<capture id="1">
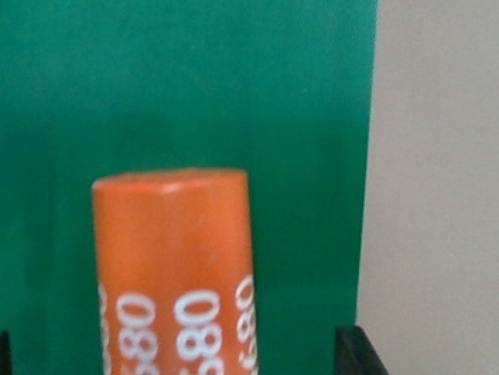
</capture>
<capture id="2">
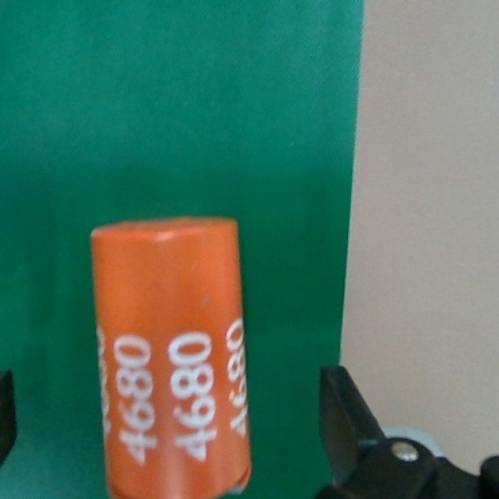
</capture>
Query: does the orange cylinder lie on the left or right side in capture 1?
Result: left
